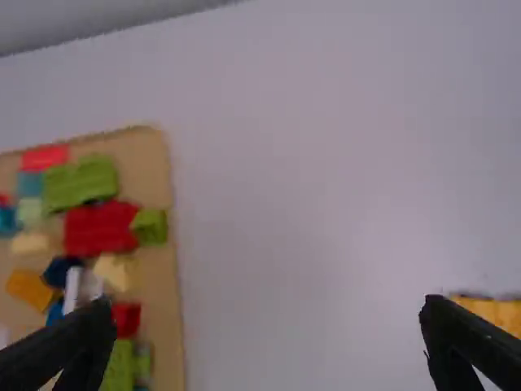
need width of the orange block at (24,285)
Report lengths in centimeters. Approx. 3.3 centimeters
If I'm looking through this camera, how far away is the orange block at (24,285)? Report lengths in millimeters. Approx. 379 millimeters
